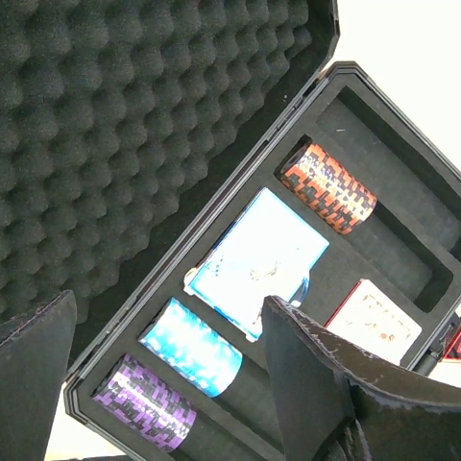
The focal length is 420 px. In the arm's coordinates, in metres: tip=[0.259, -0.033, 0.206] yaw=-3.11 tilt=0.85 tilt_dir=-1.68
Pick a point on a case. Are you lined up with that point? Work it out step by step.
Case: pixel (422, 247)
Spot straight below the gripper: (143, 267)
Offset right in the picture: about 0.227 m
Offset up in the picture: about 0.014 m
Picture right, in the arm's axes = (cos(yaw), sin(yaw)) = (cos(-3.11), sin(-3.11)) = (-1.000, -0.032)
Picture up, in the arm's axes = (-sin(yaw), cos(yaw)) = (0.032, -1.000)
Move = offset right * picture right + offset up * picture up = 0.227 * (-1.000, -0.032) + 0.014 * (0.032, -1.000) = (-0.227, -0.021) m
New position = tip + move = (0.259, -0.033) + (-0.227, -0.021) = (0.032, -0.054) m
Length of the move = sqrt((-0.227)^2 + (-0.021)^2) = 0.228 m
Lined up (within 0.02 m)? 0.228 >= 0.02, so no
